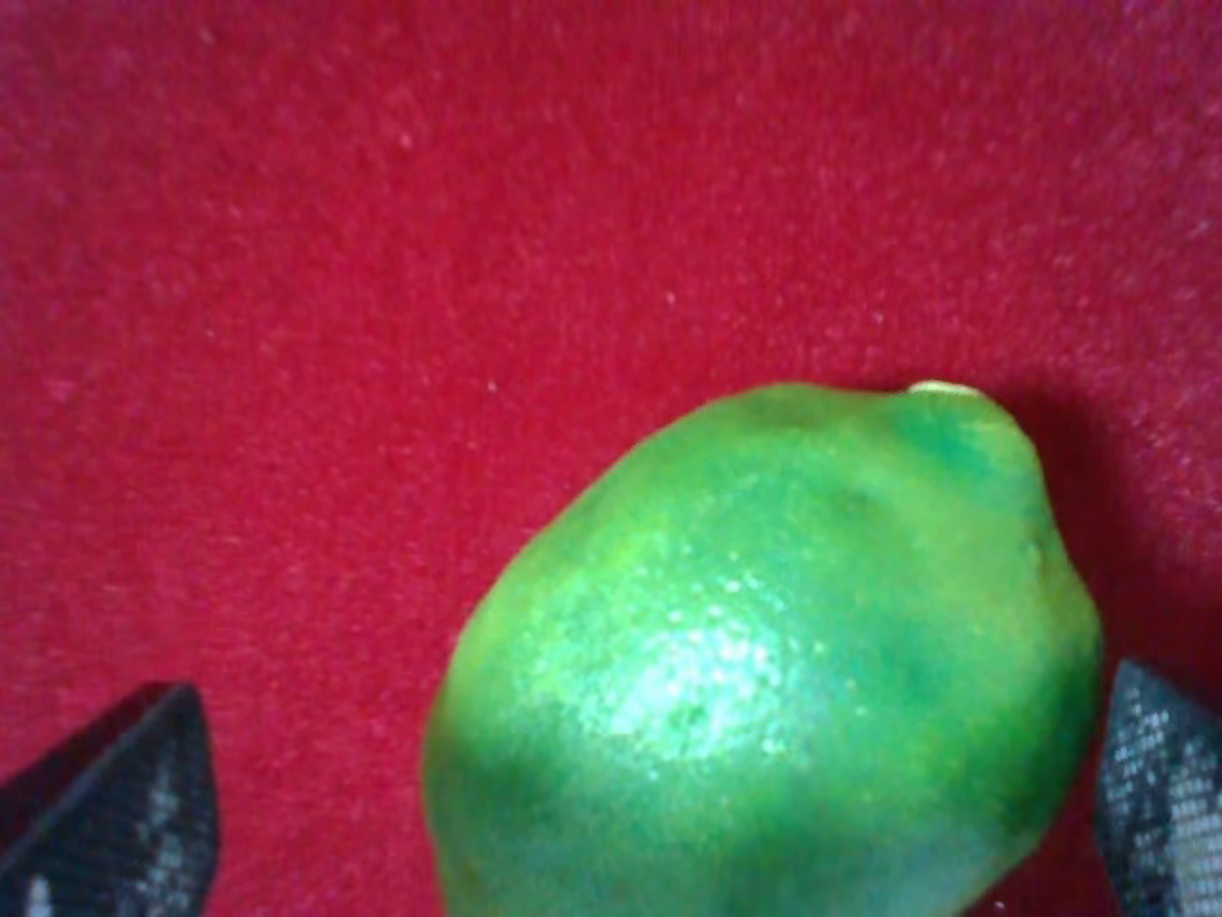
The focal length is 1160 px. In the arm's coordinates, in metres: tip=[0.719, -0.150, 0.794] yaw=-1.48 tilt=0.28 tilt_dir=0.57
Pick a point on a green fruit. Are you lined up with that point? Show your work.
Green fruit: at (783, 679)
Spot straight below the gripper: (639, 749)
Gap right in the picture ~ 0.014 m
Gap up in the picture ~ 0.010 m
Picture right, in the arm's axes = (cos(yaw), sin(yaw)) = (cos(-1.48), sin(-1.48)) = (0.091, -0.996)
Picture up, in the arm's axes = (-sin(yaw), cos(yaw)) = (0.996, 0.091)
Move = gap right * picture right + gap up * picture up = 0.014 * (0.091, -0.996) + 0.010 * (0.996, 0.091) = (0.011, -0.013) m
Goal = tip + move = (0.719, -0.150) + (0.011, -0.013) = (0.730, -0.163) m
Distance to move = sqrt(0.011**2 + (-0.013)**2) = 0.017 m
Lined up (within 0.02 m)? 0.017 < 0.02, so yes
